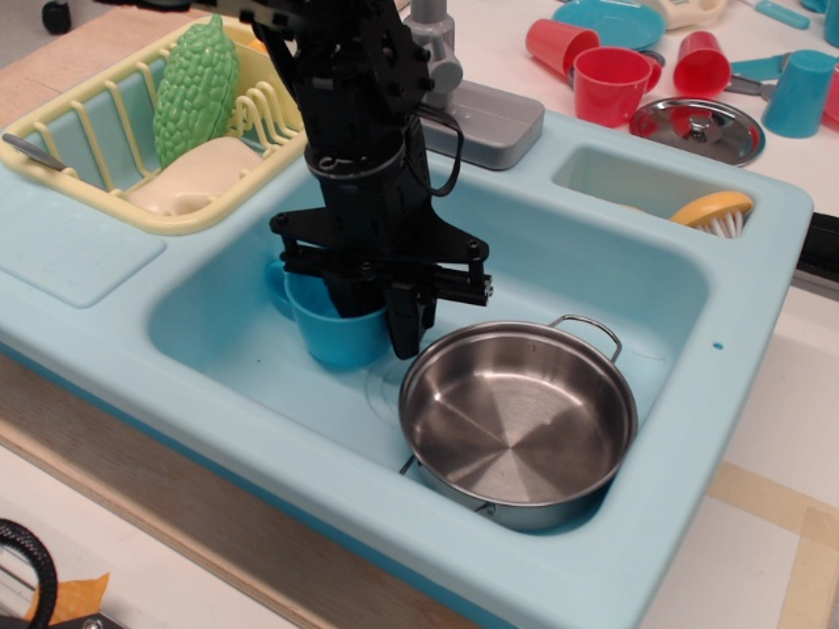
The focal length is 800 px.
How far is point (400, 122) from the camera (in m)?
0.30
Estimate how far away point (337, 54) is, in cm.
29.8
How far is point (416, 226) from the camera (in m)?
0.35
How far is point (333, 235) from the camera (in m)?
0.34
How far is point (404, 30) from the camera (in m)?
0.29
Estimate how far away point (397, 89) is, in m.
0.29
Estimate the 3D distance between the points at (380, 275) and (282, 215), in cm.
5.4
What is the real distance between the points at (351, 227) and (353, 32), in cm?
8.7
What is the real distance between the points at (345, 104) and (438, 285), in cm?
9.3
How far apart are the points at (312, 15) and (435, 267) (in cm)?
13.6
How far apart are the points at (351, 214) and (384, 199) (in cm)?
1.7
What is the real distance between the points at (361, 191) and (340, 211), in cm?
1.7
